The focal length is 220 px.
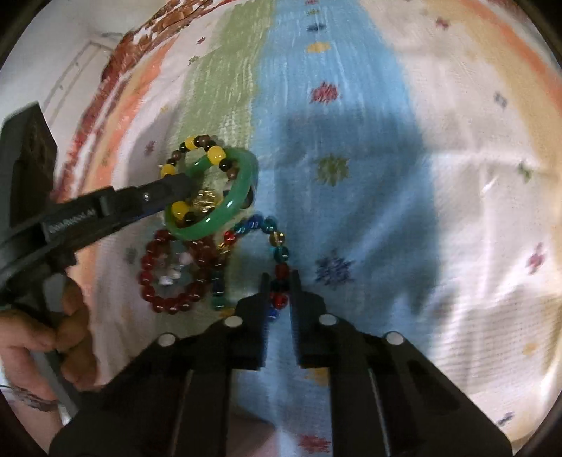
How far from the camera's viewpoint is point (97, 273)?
20.4cm

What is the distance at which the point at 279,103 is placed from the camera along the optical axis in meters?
0.142

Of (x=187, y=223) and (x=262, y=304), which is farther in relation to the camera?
(x=187, y=223)

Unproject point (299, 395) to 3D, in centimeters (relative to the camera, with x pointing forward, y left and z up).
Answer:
(9.9, -1.1, -9.9)

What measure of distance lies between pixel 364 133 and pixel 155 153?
0.201 metres

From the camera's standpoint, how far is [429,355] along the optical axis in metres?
0.078

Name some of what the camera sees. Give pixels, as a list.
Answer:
- red bracelet (168, 278)
- bangle (242, 197)
- multicolour glass bead bracelet (277, 242)

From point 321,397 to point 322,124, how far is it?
0.545 feet

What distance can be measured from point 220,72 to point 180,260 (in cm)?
19.5

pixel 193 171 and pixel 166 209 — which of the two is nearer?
pixel 166 209

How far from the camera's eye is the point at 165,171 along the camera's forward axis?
156 millimetres

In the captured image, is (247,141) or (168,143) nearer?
(247,141)

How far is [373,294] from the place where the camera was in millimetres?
99

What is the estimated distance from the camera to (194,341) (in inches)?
2.69

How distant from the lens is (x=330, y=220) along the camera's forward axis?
0.376ft

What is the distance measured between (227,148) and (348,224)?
98mm

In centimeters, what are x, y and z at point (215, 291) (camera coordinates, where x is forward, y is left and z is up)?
(13.4, 4.3, -4.2)

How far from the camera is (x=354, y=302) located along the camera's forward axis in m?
0.102
